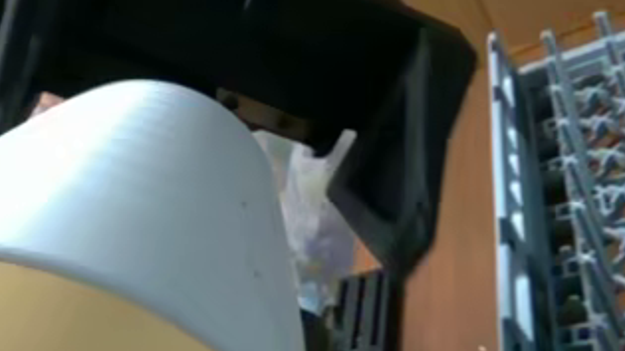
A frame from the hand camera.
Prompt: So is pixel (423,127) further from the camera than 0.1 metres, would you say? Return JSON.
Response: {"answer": true}

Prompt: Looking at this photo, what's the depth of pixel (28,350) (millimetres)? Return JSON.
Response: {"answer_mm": 119}

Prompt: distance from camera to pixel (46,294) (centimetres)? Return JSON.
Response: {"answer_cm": 12.2}

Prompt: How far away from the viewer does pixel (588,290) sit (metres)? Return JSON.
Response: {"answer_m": 0.469}

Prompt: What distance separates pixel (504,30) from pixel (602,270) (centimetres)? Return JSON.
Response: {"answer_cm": 45.9}

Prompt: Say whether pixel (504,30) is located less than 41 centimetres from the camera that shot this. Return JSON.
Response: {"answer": false}

